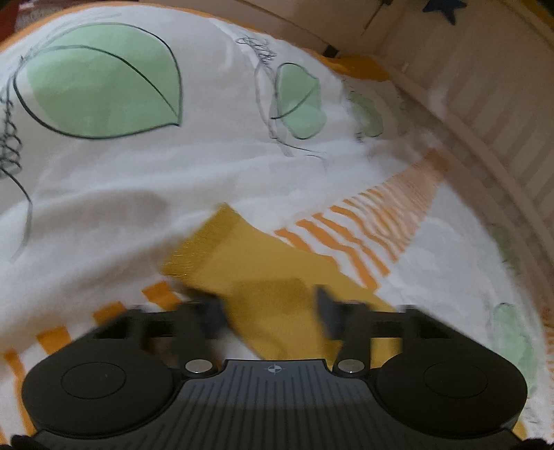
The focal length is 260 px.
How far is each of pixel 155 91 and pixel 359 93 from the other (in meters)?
0.519

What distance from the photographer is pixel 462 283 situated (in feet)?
1.060

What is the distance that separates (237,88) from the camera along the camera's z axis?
21.6cm

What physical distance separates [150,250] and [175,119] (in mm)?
100

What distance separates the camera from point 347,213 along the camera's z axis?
269mm

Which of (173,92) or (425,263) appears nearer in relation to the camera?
(173,92)

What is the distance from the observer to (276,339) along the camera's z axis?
0.425 ft

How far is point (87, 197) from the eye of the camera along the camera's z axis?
112 millimetres

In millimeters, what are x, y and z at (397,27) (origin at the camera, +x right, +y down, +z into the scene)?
(555, -916, 777)

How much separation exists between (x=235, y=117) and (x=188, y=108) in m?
0.055

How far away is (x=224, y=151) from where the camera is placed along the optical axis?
0.669 ft

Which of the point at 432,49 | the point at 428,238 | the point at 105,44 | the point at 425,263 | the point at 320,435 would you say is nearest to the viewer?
the point at 320,435

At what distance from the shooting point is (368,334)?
76 mm

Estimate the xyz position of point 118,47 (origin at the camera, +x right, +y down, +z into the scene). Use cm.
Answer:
(-11.4, -13.5, 12.6)

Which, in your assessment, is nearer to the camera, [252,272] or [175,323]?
[175,323]

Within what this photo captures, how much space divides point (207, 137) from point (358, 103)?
42.8cm

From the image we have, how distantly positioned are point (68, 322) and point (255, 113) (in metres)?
0.236

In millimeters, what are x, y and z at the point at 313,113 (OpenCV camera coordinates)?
(56, -169, 336)

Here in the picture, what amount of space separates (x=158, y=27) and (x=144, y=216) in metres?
0.174

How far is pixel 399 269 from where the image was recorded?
9.72 inches

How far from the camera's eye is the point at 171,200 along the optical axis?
0.495ft

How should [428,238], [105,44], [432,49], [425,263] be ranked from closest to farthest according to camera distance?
[105,44]
[425,263]
[428,238]
[432,49]

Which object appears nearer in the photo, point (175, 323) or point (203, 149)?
point (175, 323)
